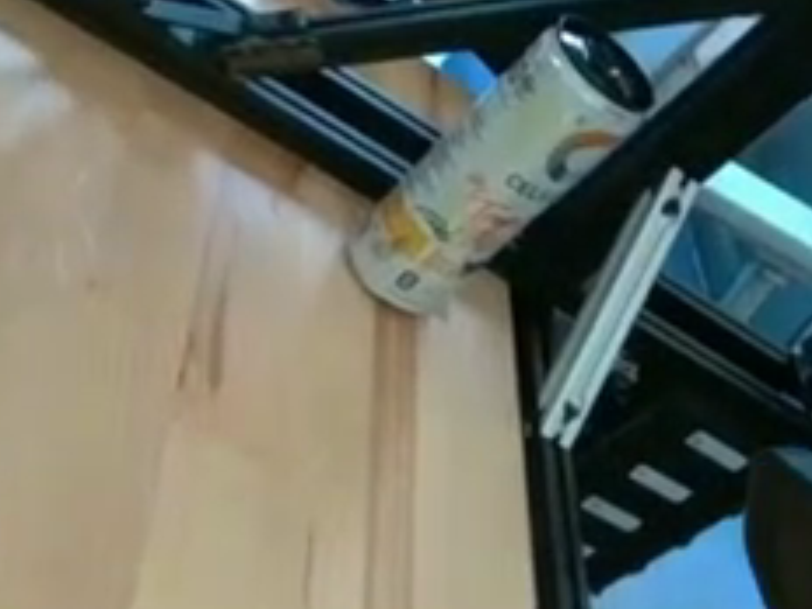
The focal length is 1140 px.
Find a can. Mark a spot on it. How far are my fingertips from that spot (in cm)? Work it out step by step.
Where the fingertips would meet: at (360, 493), depth ≈ 11.0 cm
Can: at (568, 103), depth ≈ 46.9 cm
Forward = object depth - fingertip depth = 46.9 - 11.0 = 35.9 cm
Right of the fingertips ≈ 12.0 cm
Down from the fingertips ≈ -9.9 cm
Straight-line distance = √(forward² + right² + down²) = √(35.9² + 12.0² + (-9.9)²) = 39.1 cm
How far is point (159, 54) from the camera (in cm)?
56.5
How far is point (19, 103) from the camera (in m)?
0.499
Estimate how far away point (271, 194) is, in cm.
56.3
